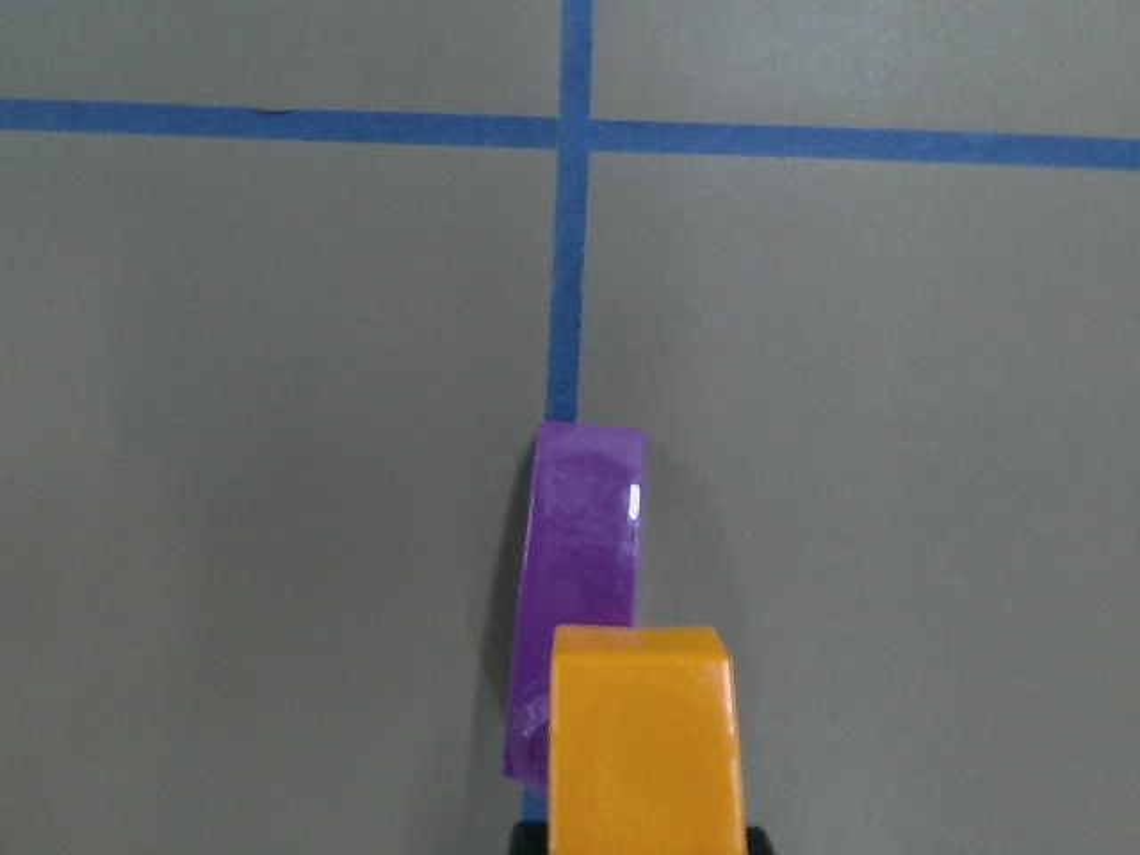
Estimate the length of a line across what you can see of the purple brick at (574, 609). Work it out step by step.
True size: about 3.0 cm
Edges: (519, 604), (632, 615)
Apparent size = sqrt((632 - 519)^2 + (615 - 604)^2) = 114 px
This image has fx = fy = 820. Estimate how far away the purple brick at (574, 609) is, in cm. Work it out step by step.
Depth = focal length * true size / apparent size = 820 * 3.0 / 114 = 21.6 cm
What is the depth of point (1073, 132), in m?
0.258
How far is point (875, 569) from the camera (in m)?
0.252
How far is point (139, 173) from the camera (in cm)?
25.9
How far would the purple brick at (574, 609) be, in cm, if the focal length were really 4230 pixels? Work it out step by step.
Depth = focal length * true size / apparent size = 4230 * 3.0 / 114 = 111.3 cm
